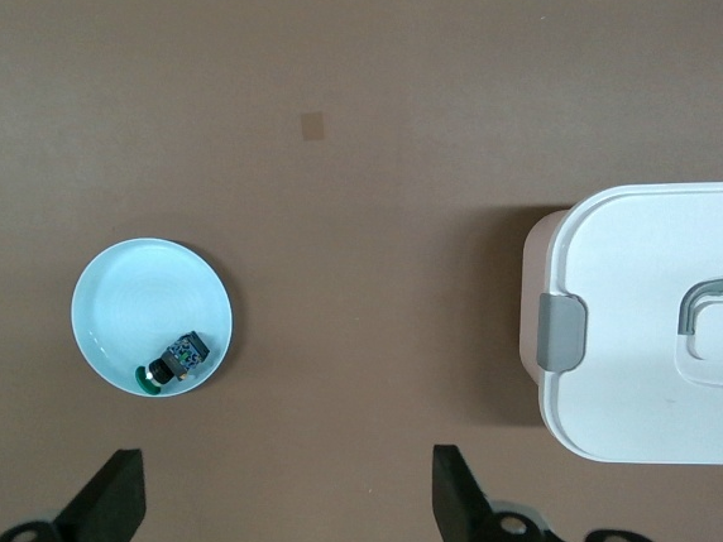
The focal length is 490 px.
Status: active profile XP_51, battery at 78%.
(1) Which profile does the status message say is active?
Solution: The active profile is XP_51.
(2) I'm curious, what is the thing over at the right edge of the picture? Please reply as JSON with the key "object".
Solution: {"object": "white lidded storage container with a grey latch and handle"}
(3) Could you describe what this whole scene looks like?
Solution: A plain brownish surface is seen from above, with a light blue round plate holding a small dark figure-like object on the left and a white lidded container with grey fittings on the right. Two dark gripper fingers poke in from the bottom edge.
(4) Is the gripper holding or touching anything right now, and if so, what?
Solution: Nothing, it's empty
(5) quick check: the box seen at 636,331 left or right of the tool tip
Solution: Right
